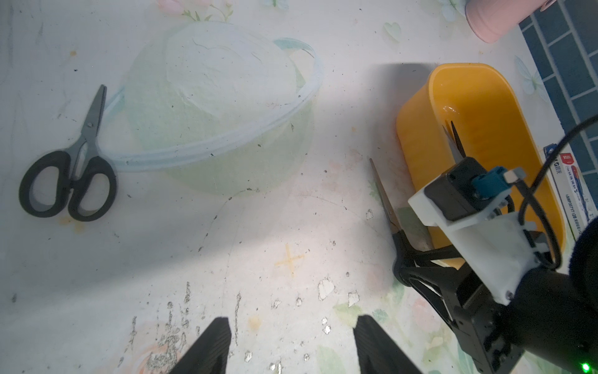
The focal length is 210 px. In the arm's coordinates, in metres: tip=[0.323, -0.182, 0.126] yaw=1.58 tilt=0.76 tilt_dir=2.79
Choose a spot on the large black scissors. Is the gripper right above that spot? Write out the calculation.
Large black scissors: at (63, 159)
Spot straight below the gripper: (254, 282)
Gap right in the image ≈ -0.159 m
Gap up in the image ≈ 0.096 m
Image right, in the arm's axes = (cos(yaw), sin(yaw)) = (cos(1.58), sin(1.58)) = (-0.009, 1.000)
Image up, in the arm's axes = (-sin(yaw), cos(yaw)) = (-1.000, -0.009)
Move = gap right × image right + gap up × image up = -0.159 × (-0.009, 1.000) + 0.096 × (-1.000, -0.009) = (-0.095, -0.160) m
Target = tip + move = (0.323, -0.182) + (-0.095, -0.160) = (0.228, -0.342) m
Distance to move = √((-0.095)² + (-0.160)²) = 0.186 m
Lined up (within 0.02 m)? 0.186 ≥ 0.02, so no
